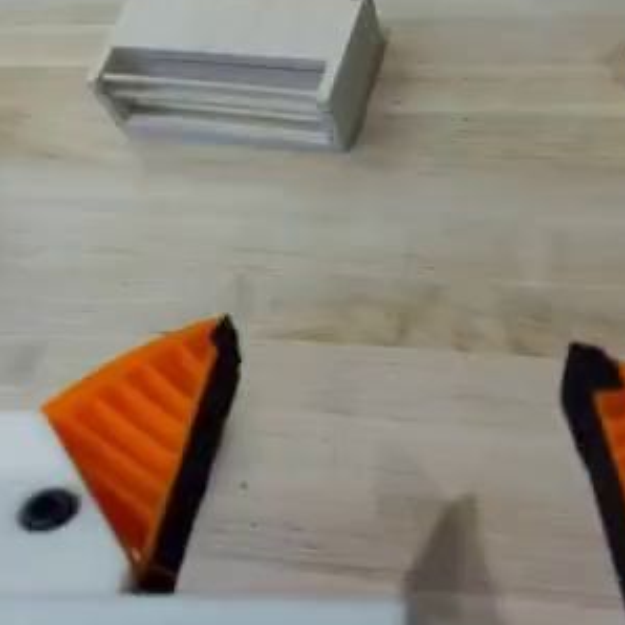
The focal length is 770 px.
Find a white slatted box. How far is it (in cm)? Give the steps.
Pixel: (242, 57)
Edges: (107, 49), (377, 69)
Apparent size = √((377 − 107)² + (69 − 49)²) = 271 px
Actual size ≈ 19.5 cm
Depth = focal length × actual size ÷ apparent size = 770 × 19.5 ÷ 271 = 55.4 cm
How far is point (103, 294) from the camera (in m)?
0.523
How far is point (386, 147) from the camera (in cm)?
54.2
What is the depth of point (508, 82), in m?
0.551
